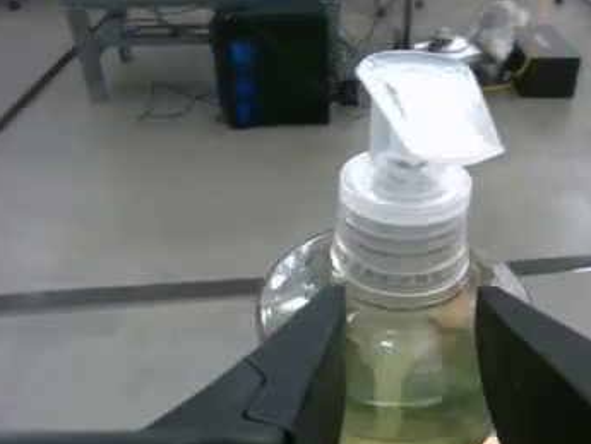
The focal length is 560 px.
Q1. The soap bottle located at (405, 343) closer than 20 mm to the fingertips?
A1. Yes

